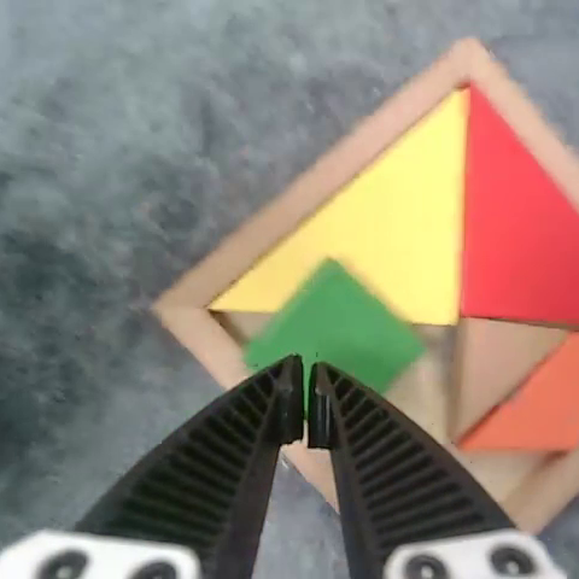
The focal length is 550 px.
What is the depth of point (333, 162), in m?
0.156
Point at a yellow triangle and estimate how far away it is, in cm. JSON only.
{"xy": [372, 217], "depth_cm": 15.6}
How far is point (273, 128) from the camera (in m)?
0.161
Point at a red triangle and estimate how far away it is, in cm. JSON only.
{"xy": [528, 241], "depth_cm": 16.2}
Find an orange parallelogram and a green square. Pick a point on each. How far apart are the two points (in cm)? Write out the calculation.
Orange parallelogram: at (577, 391), depth ≈ 16.2 cm
Green square: at (333, 327), depth ≈ 15.2 cm
Offset in the image plane ≈ 7.5 cm
Depth offset = 16.2 − 15.2 = 1.0 cm
Straight-line distance = √(offset in the image plane² + depth offset²) = √(7.5² + 1.0²) = 7.6 cm
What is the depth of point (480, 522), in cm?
8.3
